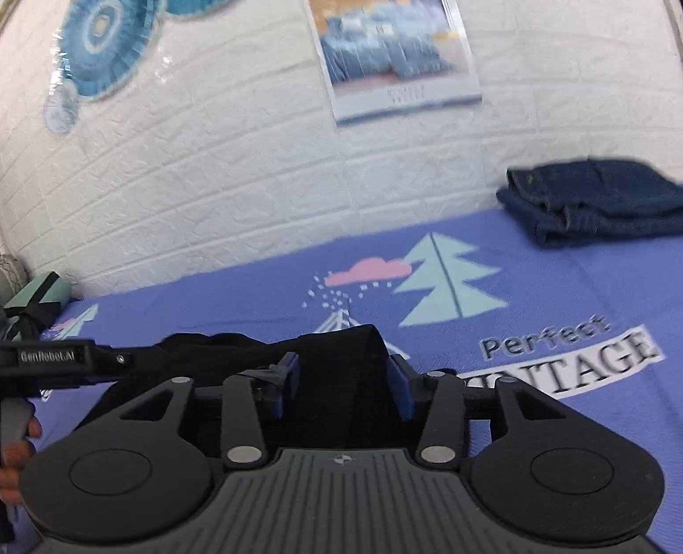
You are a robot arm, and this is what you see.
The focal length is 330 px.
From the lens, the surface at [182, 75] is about 40.5 centimeters away.
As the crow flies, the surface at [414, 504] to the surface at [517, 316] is 21.6 centimeters.
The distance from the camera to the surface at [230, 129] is 44.4 centimeters.
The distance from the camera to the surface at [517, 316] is 22.2 centimeters.
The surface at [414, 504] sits 4.3 centimeters from the camera.
